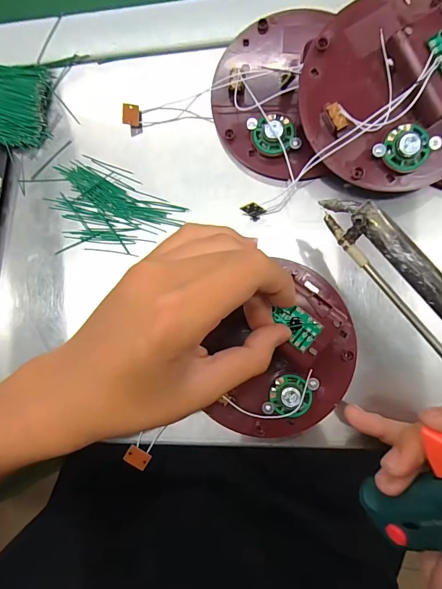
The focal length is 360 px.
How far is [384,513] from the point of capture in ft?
0.698

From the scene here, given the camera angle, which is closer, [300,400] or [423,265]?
[423,265]

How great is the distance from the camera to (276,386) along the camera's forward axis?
9.48 inches

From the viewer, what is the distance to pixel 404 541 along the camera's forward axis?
0.206 m

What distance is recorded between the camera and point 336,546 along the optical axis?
1.066 ft

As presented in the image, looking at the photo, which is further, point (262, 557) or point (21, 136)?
point (262, 557)

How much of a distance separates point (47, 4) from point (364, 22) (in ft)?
1.315

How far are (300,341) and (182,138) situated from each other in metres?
0.176

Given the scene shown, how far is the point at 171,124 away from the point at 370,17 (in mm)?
149

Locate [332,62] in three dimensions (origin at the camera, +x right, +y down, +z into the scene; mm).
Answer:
(72, -151, 231)

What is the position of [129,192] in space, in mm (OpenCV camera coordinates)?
(-71, -79, 276)

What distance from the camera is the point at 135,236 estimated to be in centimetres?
27.5

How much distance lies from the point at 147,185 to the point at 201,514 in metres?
0.293

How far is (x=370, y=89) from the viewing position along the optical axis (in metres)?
0.229

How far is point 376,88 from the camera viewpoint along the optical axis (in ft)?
0.751

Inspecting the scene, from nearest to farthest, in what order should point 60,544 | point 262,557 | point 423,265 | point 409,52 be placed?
point 423,265 < point 409,52 < point 60,544 < point 262,557

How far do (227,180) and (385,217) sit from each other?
0.143 m

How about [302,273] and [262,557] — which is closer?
[302,273]

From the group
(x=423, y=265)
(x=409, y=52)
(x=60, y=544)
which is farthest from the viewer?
(x=60, y=544)

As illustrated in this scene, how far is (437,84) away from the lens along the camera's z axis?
0.213 metres

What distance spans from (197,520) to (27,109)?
14.87 inches

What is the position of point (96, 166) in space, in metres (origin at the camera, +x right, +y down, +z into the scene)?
(-0.098, -0.101, 0.280)

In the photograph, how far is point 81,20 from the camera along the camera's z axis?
29.0 centimetres
